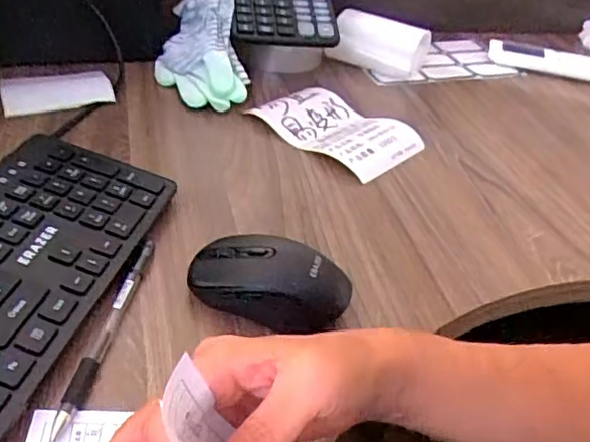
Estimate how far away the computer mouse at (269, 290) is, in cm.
37.7
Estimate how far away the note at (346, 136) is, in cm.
57.4
